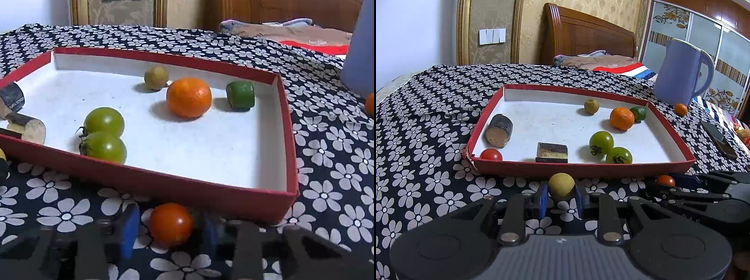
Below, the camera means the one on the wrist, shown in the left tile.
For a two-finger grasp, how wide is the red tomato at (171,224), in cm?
2.7 centimetres

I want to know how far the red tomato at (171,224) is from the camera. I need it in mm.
145 millimetres

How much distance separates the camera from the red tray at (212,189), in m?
0.155 metres

